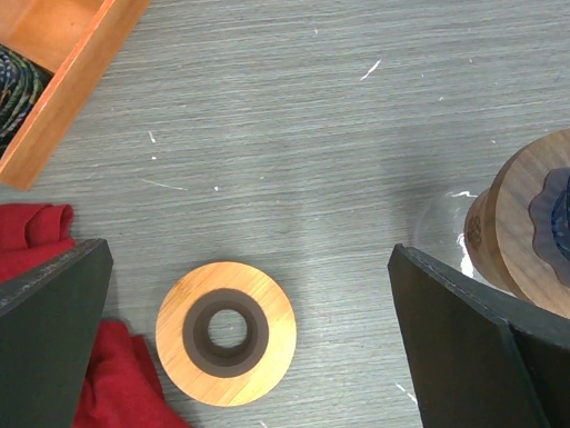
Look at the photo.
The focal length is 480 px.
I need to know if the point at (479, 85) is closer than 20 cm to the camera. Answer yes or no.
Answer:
no
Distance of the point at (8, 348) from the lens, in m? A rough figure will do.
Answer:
0.09 m
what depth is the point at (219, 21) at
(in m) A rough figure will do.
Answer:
0.39 m
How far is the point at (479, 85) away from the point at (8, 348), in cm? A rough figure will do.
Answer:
40 cm
